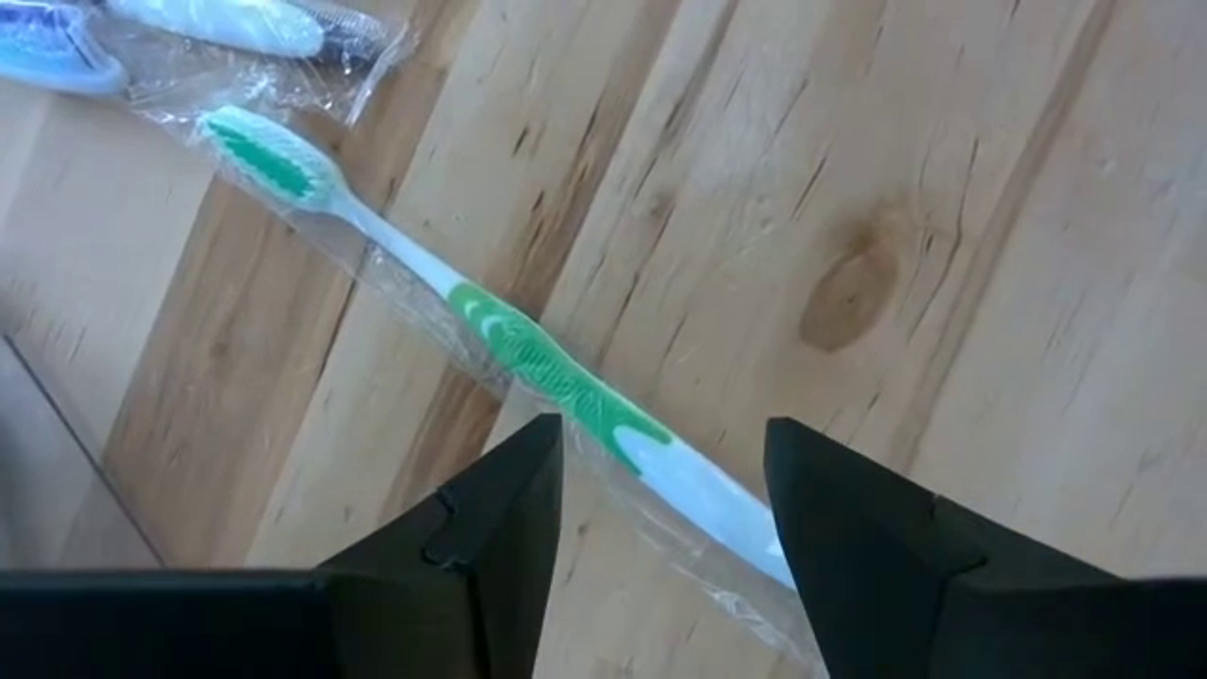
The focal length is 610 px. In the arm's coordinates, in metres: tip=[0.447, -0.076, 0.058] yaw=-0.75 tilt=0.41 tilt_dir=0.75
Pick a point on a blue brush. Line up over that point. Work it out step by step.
Blue brush: at (51, 55)
Going straight down, the gripper lands at: (646, 434)
Gap right in the image ≈ -0.141 m
Gap up in the image ≈ 0.090 m
Image right, in the arm's axes = (cos(yaw), sin(yaw)) = (cos(-0.75), sin(-0.75)) = (0.732, -0.682)
Image up, in the arm's axes = (-sin(yaw), cos(yaw)) = (0.682, 0.732)
Move = gap right × image right + gap up × image up = -0.141 × (0.732, -0.682) + 0.090 × (0.682, 0.732) = (-0.042, 0.162) m
Target = tip + move = (0.447, -0.076) + (-0.042, 0.162) = (0.405, 0.086) m
Distance to move = √((-0.042)² + 0.162²) = 0.167 m
Lined up before the move (within 0.02 m)? 0.167 ≥ 0.02, so no
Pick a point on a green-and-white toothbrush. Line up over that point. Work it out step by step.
Green-and-white toothbrush: at (278, 161)
Going straight down, the gripper lands at: (646, 434)
Gap right in the image ≈ -0.085 m
Gap up in the image ≈ 0.063 m
Image right, in the arm's axes = (cos(yaw), sin(yaw)) = (cos(-0.75), sin(-0.75)) = (0.732, -0.682)
Image up, in the arm's axes = (-sin(yaw), cos(yaw)) = (0.682, 0.732)
Move = gap right × image right + gap up × image up = -0.085 × (0.732, -0.682) + 0.063 × (0.682, 0.732) = (-0.019, 0.104) m
Target = tip + move = (0.447, -0.076) + (-0.019, 0.104) = (0.428, 0.028) m
Distance to move = √((-0.019)² + 0.104²) = 0.106 m
Lined up before the move (within 0.02 m)? 0.106 ≥ 0.02, so no
